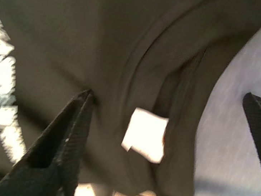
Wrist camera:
Would the white tag seen at (x=145, y=133) make it through a 10 millimeters-wide passage?
Answer:
nope
What's the as-the-crow-flies distance from the white tag seen at (x=145, y=133) to the collar seen at (x=178, y=58) in millimeters? Leave out the unit.
Answer:
47
Who's closer to the camera, the white tag seen at (x=145, y=133) or the collar seen at (x=178, y=58)?
Answer:
collar
